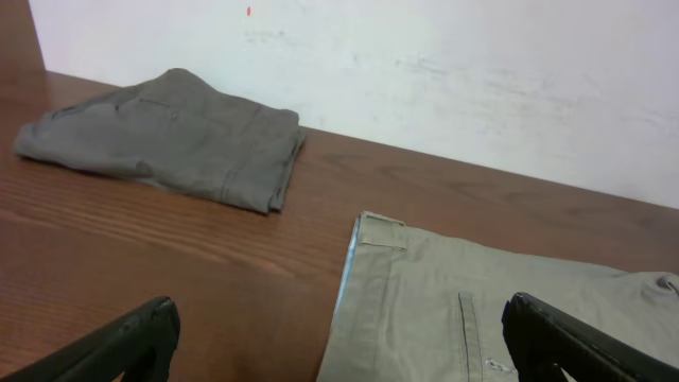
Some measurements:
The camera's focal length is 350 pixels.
fingers to the khaki cloth at pixel <432, 282> forward along the gripper's axis - 19 centimeters.
the khaki cloth at pixel <432, 282> lateral side relative to the gripper - Right.
